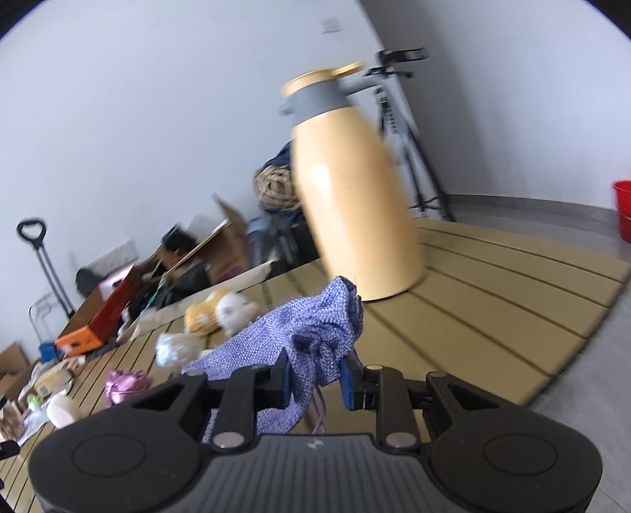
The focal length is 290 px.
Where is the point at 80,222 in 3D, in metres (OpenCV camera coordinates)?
(-1.048, -0.275, 0.963)

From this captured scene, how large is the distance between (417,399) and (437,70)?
8.735 feet

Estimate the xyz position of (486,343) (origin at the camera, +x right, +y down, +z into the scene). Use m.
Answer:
(0.156, 0.054, 0.234)

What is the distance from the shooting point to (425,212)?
3.541 ft

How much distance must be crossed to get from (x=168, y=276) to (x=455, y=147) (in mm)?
2416

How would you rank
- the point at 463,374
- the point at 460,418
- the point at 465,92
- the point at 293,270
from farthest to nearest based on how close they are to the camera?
1. the point at 465,92
2. the point at 293,270
3. the point at 463,374
4. the point at 460,418

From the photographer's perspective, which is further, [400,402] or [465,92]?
[465,92]

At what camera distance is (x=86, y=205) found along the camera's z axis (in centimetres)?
95.5

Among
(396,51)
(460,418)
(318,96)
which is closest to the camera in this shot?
(460,418)

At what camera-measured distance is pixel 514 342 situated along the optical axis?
217 mm

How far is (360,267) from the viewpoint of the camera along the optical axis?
0.373 m

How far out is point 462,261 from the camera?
398 millimetres

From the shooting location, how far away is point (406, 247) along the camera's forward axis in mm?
370

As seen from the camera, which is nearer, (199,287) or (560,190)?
(199,287)

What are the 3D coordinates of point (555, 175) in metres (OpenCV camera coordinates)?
(1.680, -0.774, 1.446)

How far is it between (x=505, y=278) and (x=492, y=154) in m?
2.210

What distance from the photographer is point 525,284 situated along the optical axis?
0.282 m

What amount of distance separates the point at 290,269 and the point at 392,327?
38.6 centimetres

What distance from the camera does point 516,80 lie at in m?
1.292

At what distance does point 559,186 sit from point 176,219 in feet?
7.760

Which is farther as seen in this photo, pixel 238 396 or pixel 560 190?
pixel 560 190

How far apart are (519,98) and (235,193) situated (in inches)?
78.43

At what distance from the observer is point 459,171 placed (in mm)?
2266
